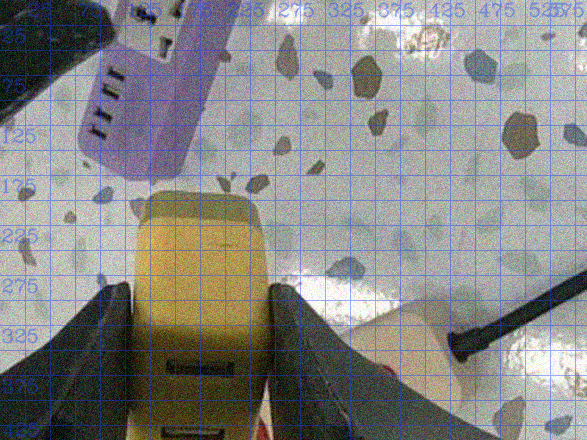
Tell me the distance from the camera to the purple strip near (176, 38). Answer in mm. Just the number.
341
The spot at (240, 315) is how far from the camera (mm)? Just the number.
132
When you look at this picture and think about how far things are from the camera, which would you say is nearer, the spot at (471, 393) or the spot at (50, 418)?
spot at (50, 418)
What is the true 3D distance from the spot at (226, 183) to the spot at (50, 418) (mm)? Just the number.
296
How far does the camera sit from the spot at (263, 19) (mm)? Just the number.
355
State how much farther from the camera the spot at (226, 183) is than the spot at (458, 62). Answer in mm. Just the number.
53
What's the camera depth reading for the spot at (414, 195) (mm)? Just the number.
331
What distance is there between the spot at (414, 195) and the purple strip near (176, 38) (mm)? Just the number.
132
